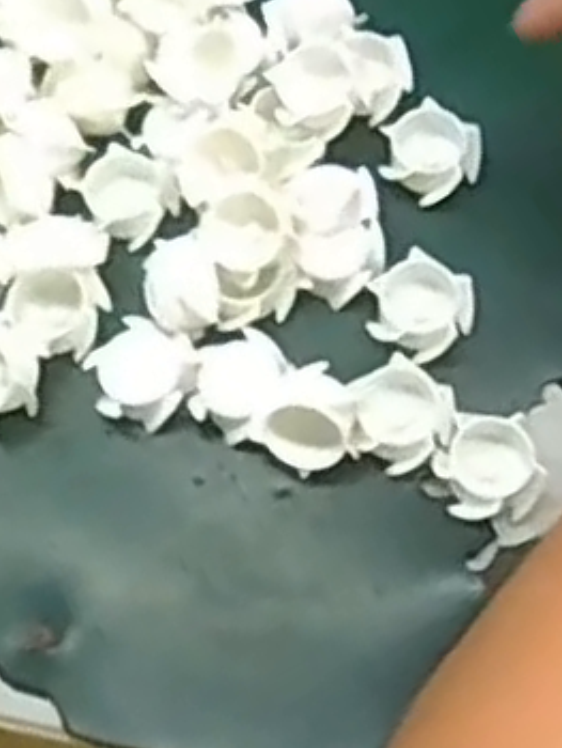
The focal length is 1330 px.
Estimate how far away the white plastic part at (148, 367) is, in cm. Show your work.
Edge pixels: (91, 353), (185, 400)
True size: about 3.2 cm
Apparent size = sqrt((185 - 91)^2 + (400 - 353)^2) = 105 px
Depth = focal length * true size / apparent size = 1330 * 3.2 / 105 = 40.5 cm
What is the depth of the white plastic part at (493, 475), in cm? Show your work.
Edge pixels: (431, 470), (542, 470)
True size: about 3.3 cm
Apparent size = 542 - 431 = 111 px
Depth = focal length * true size / apparent size = 1330 * 3.3 / 111 = 39.5 cm
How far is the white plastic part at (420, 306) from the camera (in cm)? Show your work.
Edge pixels: (373, 280), (469, 334)
True size: about 3.4 cm
Apparent size = sqrt((469 - 373)^2 + (334 - 280)^2) = 110 px
Depth = focal length * true size / apparent size = 1330 * 3.4 / 110 = 41.1 cm
